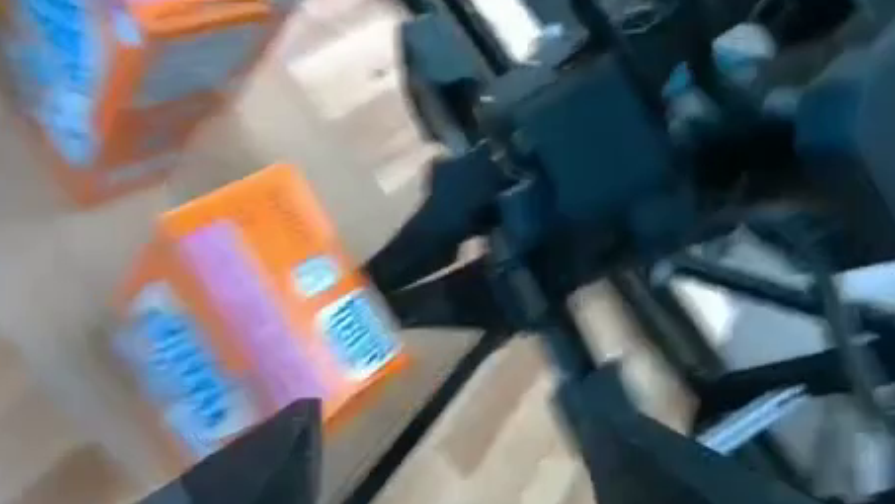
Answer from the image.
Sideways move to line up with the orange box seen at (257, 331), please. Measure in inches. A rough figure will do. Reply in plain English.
The left-right offset of the orange box seen at (257, 331) with respect to the end effector is 2 in to the left.

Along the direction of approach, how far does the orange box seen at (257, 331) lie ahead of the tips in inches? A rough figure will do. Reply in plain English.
The remaining forward travel before the fingers are even with the orange box seen at (257, 331) is 3 in.

